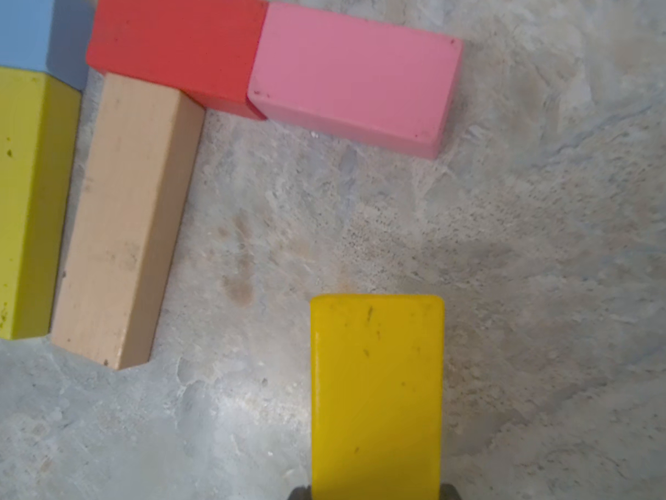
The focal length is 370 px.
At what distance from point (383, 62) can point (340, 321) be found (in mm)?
74

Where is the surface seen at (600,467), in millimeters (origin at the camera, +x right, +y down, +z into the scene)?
(82, 62, 99)

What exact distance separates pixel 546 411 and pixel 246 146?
0.130 meters

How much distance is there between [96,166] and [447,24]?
0.125m

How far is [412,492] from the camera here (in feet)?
0.246

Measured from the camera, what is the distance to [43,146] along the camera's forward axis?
14.8cm

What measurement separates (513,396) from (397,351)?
0.188ft

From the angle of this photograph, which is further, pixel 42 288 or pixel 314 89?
pixel 42 288

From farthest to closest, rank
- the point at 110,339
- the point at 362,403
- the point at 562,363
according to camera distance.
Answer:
1. the point at 110,339
2. the point at 562,363
3. the point at 362,403

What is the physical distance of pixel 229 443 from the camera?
134 mm

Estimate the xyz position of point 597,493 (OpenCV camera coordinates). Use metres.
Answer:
(0.081, 0.069, 0.099)

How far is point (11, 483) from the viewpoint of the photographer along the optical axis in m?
0.159

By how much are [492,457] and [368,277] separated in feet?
0.221

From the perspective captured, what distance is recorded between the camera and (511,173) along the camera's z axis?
4.46 inches

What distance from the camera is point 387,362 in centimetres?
7.7

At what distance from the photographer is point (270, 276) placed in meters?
0.133

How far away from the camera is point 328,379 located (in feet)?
0.261

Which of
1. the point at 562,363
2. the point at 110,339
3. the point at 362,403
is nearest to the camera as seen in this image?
the point at 362,403

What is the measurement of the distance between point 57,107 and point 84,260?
5.5 cm

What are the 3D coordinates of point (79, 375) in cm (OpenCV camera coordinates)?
(-9.9, 4.7, 15.3)

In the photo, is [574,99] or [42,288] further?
[42,288]

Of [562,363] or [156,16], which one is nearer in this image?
[562,363]

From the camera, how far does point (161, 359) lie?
0.144 metres
